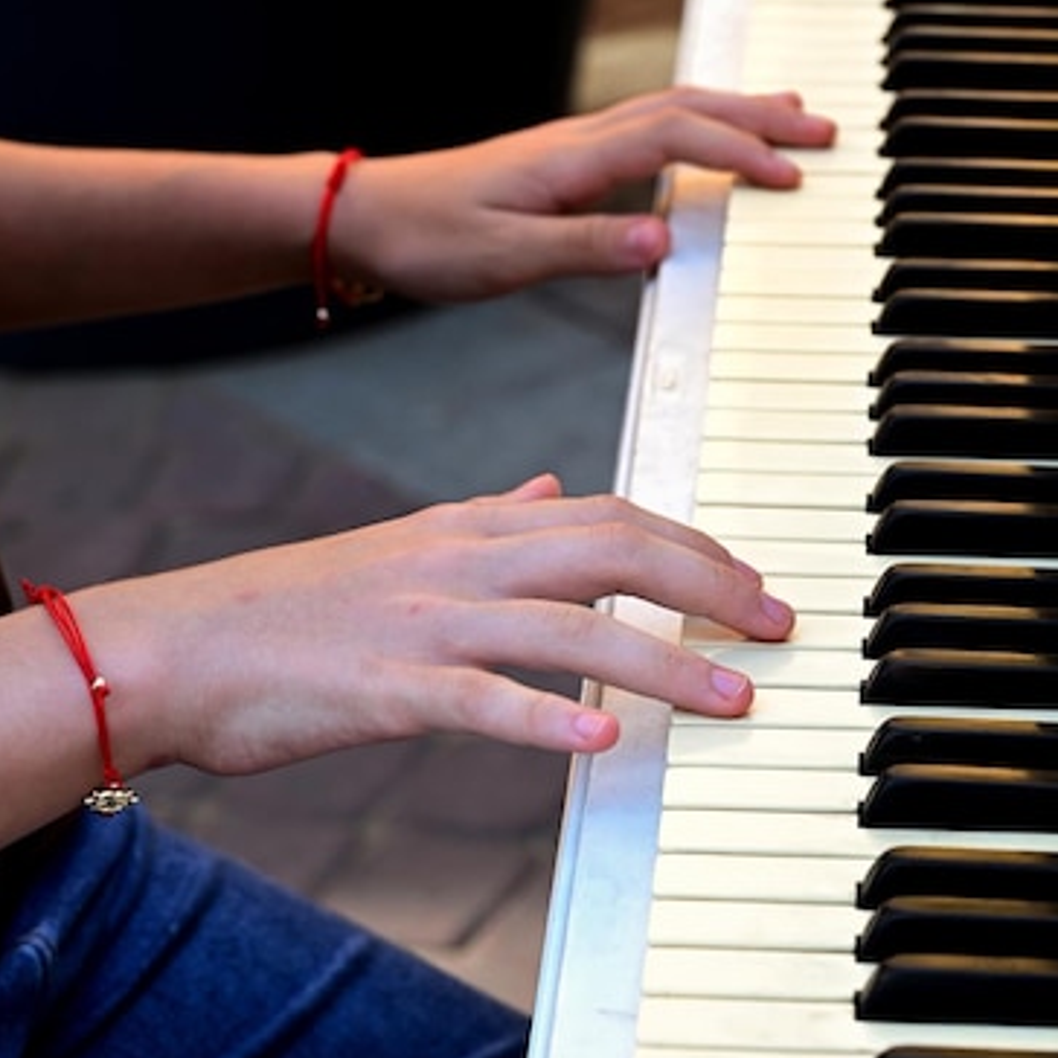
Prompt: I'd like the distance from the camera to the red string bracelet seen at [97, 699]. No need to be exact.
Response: 84 cm

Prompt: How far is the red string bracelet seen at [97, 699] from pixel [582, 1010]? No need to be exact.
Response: 15 cm

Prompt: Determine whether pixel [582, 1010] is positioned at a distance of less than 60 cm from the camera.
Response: No

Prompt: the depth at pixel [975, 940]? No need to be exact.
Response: 79 cm

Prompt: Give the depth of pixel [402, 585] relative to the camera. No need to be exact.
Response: 84 cm

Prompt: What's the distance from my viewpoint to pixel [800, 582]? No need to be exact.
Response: 89 cm

